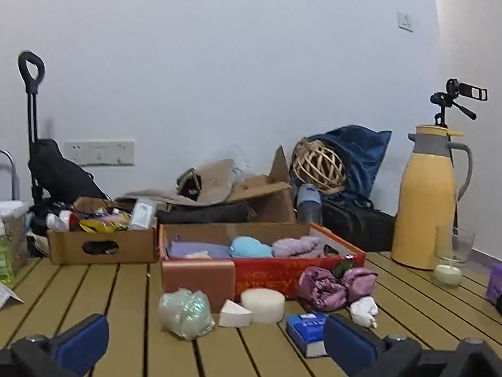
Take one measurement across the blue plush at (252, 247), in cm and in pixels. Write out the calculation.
Real size ~ 8.0 cm
Endpoints: (230, 247), (270, 247)
Size in pixels = 270 - 230 = 40 px
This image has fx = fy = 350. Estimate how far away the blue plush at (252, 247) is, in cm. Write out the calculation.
Depth = focal length * real size / size in pixels = 350 * 8.0 / 40 = 70.0 cm
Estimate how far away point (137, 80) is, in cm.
113.9
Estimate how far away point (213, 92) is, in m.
1.190
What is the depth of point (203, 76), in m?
1.171
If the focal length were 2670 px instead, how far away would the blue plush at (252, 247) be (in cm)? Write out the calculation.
Depth = focal length * real size / size in pixels = 2670 * 8.0 / 40 = 534.0 cm
